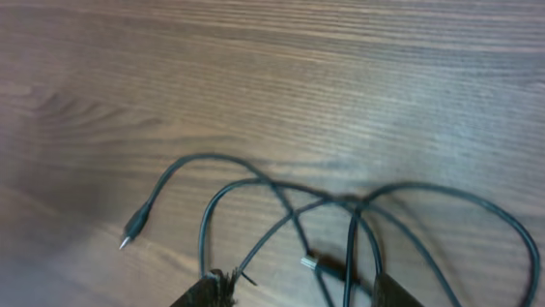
Q: how far are the fingertips from the small plug at pixel (136, 223)? Use millimeters.
Answer: 264 millimeters
